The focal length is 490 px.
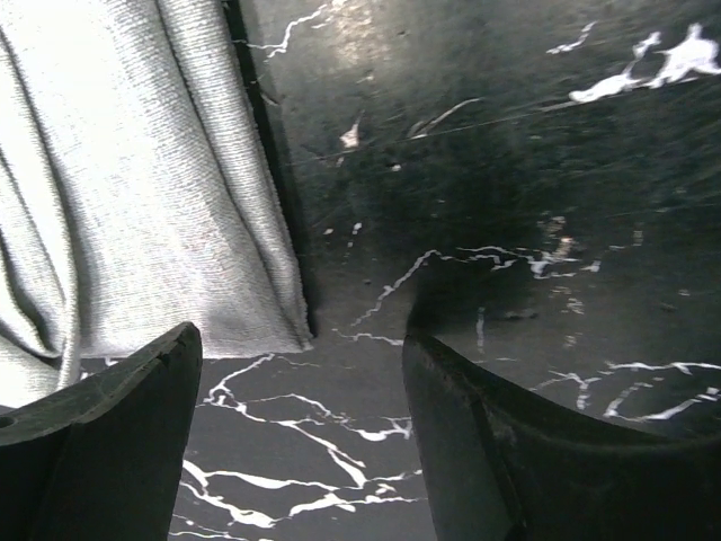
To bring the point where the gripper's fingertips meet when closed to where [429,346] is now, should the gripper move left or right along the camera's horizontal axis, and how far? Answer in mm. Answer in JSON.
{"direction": "right", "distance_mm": 36}

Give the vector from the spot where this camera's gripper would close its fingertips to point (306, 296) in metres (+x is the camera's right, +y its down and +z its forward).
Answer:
(0.001, -0.011, 0.006)

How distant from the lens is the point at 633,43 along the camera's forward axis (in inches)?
4.30

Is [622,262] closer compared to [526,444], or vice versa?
[526,444]

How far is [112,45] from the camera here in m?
0.118

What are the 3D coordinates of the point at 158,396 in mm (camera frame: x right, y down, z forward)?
(-43, 27, 100)

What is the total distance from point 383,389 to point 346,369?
0.014 meters

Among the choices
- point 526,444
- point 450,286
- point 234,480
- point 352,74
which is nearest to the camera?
point 526,444

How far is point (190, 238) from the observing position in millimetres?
141

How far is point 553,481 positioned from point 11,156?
164 mm

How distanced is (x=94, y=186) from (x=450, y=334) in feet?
0.385

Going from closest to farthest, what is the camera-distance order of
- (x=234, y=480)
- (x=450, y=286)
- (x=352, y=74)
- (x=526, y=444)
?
(x=526, y=444)
(x=352, y=74)
(x=450, y=286)
(x=234, y=480)

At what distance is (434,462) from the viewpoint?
0.113 m

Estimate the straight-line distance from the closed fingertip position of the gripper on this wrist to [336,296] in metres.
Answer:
0.016

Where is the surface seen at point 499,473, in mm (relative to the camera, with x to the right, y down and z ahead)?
(21, 31, 77)

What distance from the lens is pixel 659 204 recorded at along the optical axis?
12.4cm

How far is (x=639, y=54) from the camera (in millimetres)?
110

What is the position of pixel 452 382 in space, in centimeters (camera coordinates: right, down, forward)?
(1.8, 2.2, 10.0)

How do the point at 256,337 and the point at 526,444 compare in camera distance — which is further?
the point at 256,337

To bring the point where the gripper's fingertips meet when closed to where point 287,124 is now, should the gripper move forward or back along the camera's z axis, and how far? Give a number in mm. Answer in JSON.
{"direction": "back", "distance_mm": 18}

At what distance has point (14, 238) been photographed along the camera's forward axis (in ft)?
0.496

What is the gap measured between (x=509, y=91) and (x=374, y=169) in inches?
1.46

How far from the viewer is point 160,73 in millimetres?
119

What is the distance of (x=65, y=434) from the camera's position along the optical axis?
6.3cm

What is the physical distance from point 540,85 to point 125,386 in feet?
0.363

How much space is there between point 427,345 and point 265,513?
13.9 centimetres
